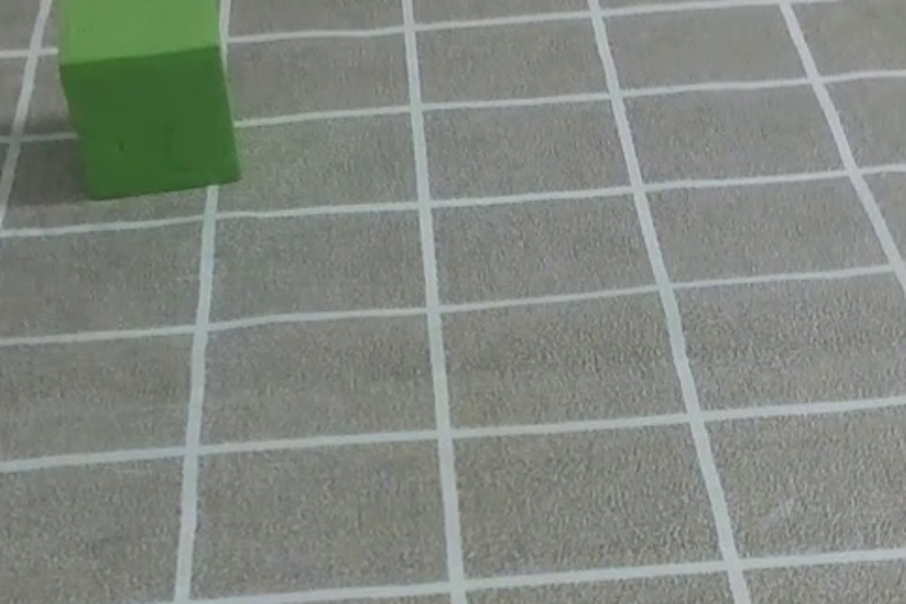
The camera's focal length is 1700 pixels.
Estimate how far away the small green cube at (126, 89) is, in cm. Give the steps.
True size ≈ 3.3 cm
Edges: (66, 97), (226, 77)
Apparent size = sqrt((226 - 66)^2 + (97 - 77)^2) = 161 px
Depth = focal length * true size / apparent size = 1700 * 3.3 / 161 = 34.8 cm
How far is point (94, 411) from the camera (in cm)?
32.4
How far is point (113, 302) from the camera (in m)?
0.348
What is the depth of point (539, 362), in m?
0.327
